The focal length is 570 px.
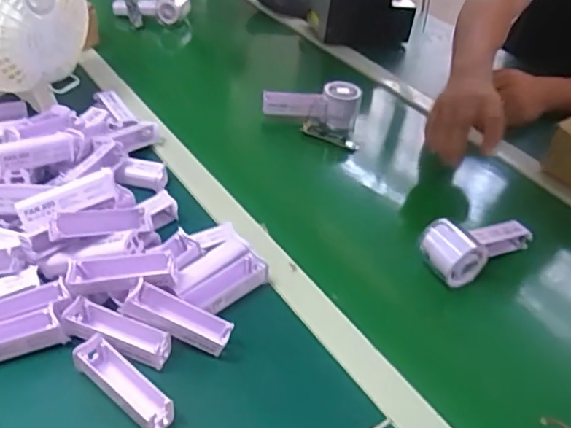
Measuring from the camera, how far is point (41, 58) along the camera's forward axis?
2.493 ft

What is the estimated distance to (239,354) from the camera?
54.1 cm

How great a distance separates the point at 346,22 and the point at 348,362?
79.5cm

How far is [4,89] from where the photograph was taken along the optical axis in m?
0.78

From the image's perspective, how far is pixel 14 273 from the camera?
563 mm

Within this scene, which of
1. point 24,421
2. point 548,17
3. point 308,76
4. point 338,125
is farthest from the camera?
point 308,76

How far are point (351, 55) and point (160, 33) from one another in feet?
1.25

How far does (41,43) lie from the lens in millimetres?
744

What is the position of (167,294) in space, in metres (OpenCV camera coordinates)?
(-0.111, 0.076, 0.530)

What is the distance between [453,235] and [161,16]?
2.511 feet

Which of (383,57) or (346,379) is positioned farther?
(383,57)

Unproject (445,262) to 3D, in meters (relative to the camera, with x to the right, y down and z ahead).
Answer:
(0.174, 0.053, 0.613)

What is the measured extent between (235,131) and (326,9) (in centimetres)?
75.4

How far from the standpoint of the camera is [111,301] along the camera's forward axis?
0.55 meters

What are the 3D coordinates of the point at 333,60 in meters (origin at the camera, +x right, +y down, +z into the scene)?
(0.097, -0.308, 1.142)

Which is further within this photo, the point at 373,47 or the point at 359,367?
the point at 373,47

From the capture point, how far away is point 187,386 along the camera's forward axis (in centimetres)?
51.2

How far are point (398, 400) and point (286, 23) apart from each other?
908 mm

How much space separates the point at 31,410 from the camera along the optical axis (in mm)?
489

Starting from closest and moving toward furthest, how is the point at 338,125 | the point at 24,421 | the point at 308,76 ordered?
the point at 24,421 < the point at 338,125 < the point at 308,76

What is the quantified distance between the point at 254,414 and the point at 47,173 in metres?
0.40

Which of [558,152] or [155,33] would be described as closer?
[558,152]

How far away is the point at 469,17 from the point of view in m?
0.89
